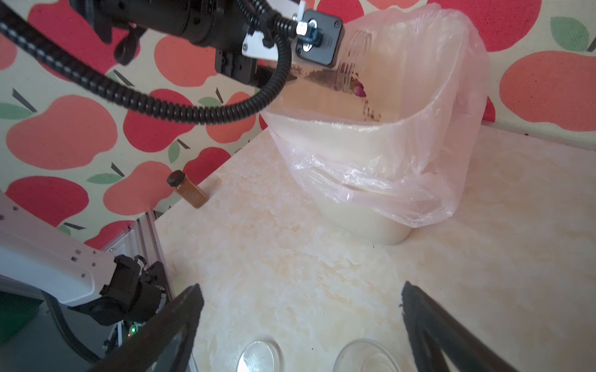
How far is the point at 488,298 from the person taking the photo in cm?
29.0

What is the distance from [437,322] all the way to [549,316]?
13.38 inches

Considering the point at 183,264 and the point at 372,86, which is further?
the point at 183,264

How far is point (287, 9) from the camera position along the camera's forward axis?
165 millimetres

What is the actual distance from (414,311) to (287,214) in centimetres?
40.8

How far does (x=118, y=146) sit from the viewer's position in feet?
1.827

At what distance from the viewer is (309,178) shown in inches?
9.28

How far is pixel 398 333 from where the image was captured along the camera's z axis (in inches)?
11.90

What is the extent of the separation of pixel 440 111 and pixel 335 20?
0.108 m

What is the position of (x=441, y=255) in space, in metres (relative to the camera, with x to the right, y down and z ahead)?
(0.232, 0.103, 0.339)

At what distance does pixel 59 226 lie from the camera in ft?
1.833

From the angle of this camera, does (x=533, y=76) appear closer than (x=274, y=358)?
No

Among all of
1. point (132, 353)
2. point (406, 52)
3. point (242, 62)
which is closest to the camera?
point (132, 353)

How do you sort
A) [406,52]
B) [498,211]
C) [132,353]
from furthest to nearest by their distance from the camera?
[498,211] → [406,52] → [132,353]

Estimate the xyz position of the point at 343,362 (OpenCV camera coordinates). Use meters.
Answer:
(0.065, 0.233, 0.306)

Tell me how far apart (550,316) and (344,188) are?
304 millimetres

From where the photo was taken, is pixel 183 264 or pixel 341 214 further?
pixel 183 264

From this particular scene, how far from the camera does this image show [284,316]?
14.40 inches

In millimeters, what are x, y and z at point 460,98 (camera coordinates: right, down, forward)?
(177, -89, 224)

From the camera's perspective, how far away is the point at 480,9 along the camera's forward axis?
0.386m

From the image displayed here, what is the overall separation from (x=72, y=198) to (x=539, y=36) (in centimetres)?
105.5

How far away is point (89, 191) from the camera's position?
0.563m

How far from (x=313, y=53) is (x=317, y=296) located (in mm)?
342
